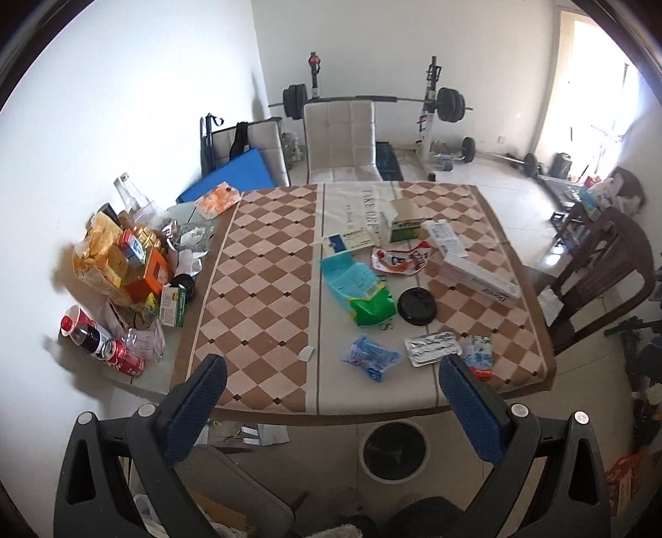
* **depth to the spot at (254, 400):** 17.0 inches
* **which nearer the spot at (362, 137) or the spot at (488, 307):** the spot at (488, 307)
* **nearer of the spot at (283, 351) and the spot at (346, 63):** the spot at (283, 351)
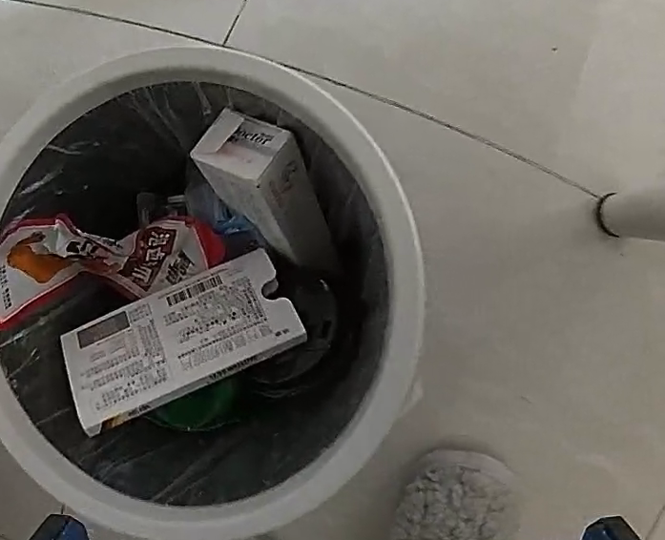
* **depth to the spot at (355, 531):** 21.2 inches
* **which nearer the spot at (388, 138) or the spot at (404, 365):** the spot at (404, 365)
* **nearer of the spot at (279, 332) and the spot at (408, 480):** the spot at (279, 332)
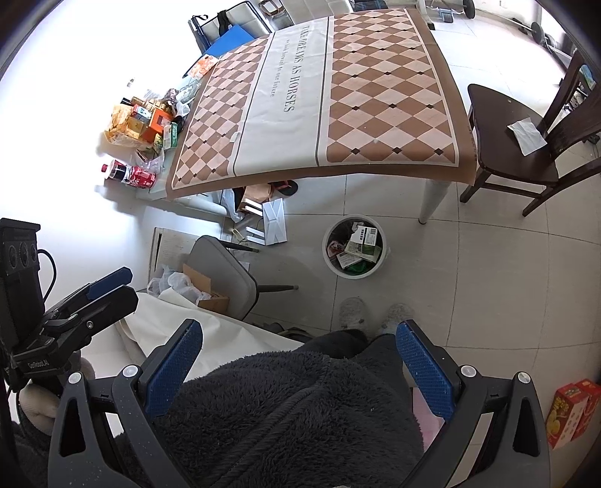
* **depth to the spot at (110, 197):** 28.4 inches
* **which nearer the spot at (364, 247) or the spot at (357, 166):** the spot at (357, 166)
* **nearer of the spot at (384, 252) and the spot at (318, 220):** the spot at (384, 252)
